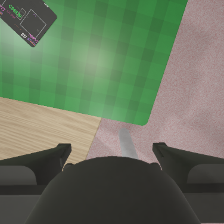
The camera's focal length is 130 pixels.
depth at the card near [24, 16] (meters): 0.166
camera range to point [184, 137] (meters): 1.077
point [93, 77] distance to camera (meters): 0.191
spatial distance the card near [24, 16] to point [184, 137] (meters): 1.219
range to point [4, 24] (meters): 0.169
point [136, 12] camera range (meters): 0.169
